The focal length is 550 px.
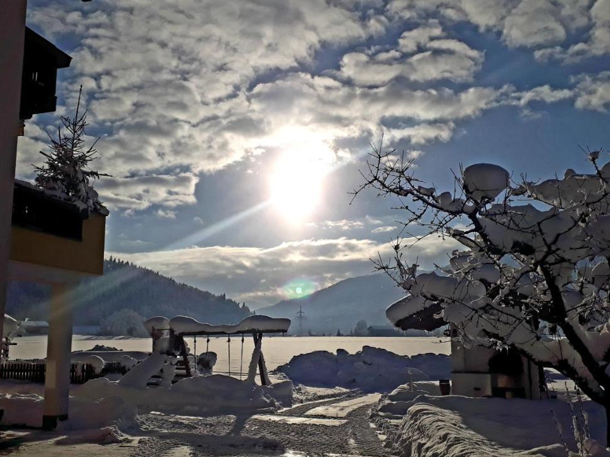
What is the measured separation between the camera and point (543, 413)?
1190 cm

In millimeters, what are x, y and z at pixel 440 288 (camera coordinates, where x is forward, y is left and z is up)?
(10151, -2485, -1105)

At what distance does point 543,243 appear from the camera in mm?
6889

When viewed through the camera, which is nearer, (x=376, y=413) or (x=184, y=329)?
(x=376, y=413)

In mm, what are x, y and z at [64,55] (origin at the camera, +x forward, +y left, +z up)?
(12198, 5368, 3871)

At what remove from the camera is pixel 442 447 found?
26.1ft

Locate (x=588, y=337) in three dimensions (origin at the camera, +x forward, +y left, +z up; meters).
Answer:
(7.56, -3.85, -1.49)

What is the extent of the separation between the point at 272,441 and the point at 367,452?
2.11m

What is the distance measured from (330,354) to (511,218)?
36198 millimetres

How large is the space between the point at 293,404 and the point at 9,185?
13866 millimetres

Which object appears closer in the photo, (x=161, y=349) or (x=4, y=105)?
(x=4, y=105)

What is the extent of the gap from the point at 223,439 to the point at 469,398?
616 centimetres

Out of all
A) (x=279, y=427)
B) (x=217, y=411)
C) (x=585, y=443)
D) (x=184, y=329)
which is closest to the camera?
(x=585, y=443)

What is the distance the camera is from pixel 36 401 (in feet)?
41.9

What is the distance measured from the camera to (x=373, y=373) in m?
33.2

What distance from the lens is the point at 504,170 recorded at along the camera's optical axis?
6880mm

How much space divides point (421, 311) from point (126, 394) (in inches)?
407

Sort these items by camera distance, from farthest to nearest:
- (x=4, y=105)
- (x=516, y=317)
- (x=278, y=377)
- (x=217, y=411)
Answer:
(x=278, y=377) > (x=217, y=411) > (x=4, y=105) > (x=516, y=317)

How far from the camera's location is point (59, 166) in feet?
41.2

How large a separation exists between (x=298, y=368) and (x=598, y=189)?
31824 millimetres

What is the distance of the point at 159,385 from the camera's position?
2194 cm

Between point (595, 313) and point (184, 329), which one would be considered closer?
point (595, 313)

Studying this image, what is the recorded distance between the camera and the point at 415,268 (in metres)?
9.22
